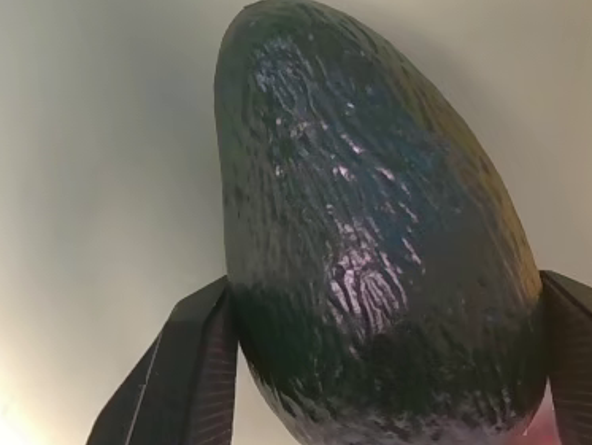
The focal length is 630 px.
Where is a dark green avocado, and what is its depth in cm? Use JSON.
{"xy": [383, 269], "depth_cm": 10.6}
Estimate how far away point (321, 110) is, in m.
0.11
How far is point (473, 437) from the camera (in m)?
0.12
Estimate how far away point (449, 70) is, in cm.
13.7
